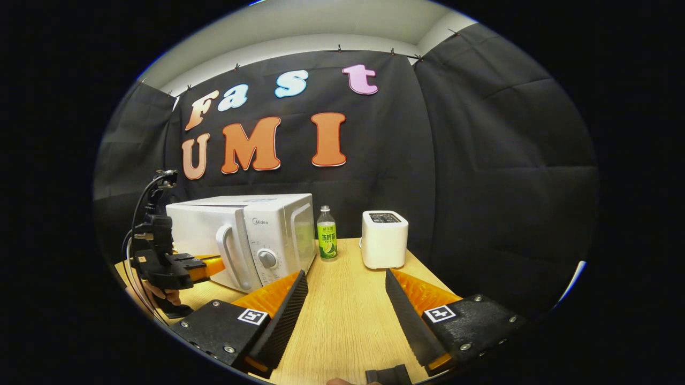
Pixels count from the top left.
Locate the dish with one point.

I don't see any dish in this image.

